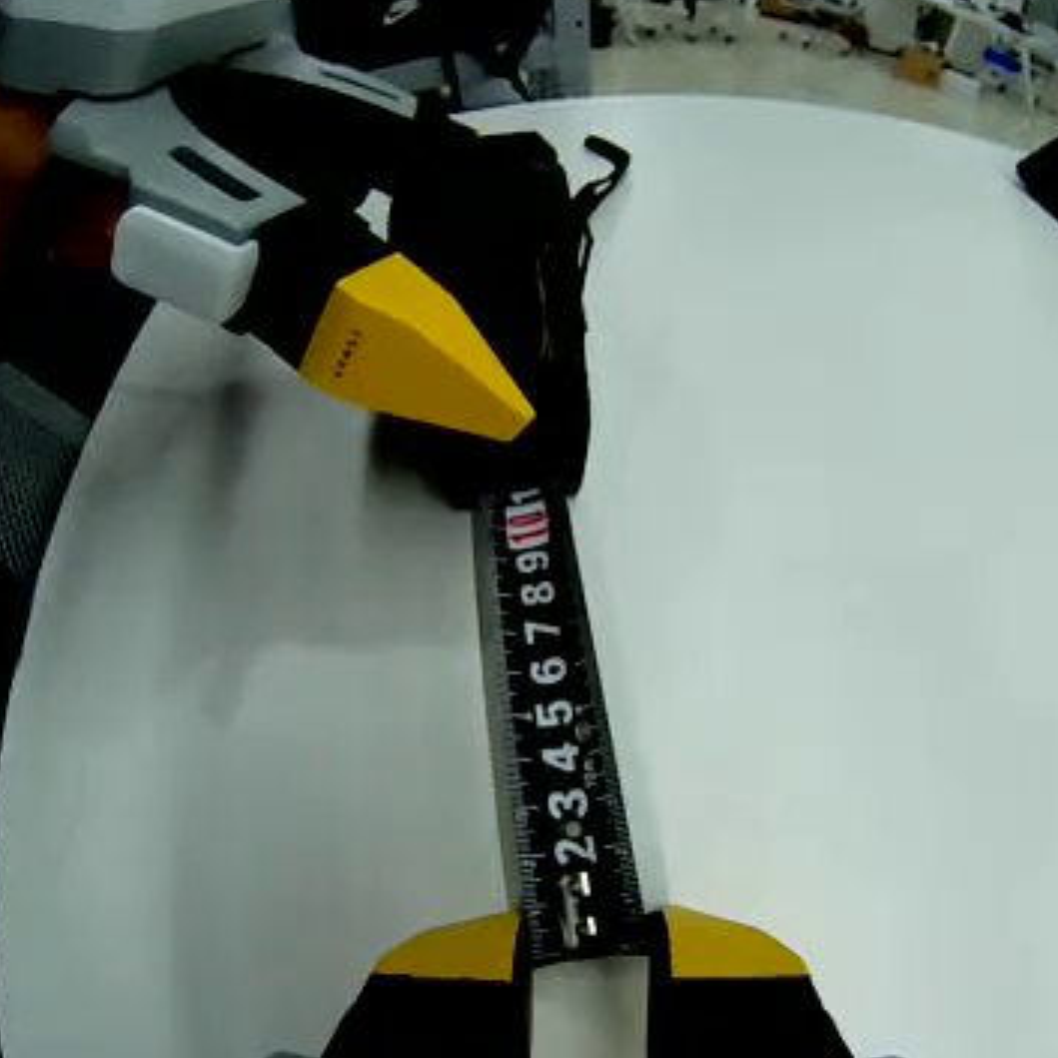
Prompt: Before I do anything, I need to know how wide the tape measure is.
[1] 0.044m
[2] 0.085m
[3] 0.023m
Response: [3]

